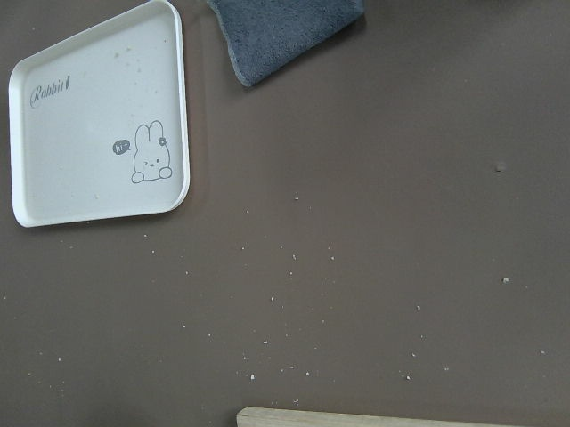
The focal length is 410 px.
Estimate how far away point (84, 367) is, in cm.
49.5
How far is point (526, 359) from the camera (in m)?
0.272
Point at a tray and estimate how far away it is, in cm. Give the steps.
Pixel: (100, 128)
Endpoints: (91, 28), (103, 218)
Span in the image = √((103 − 91)² + (218 − 28)²) = 190 px
Physical span ≈ 22.5 cm
Distance = focal length × physical span / span in the image = 410 × 22.5 / 190 = 48.6 cm
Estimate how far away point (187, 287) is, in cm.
41.7
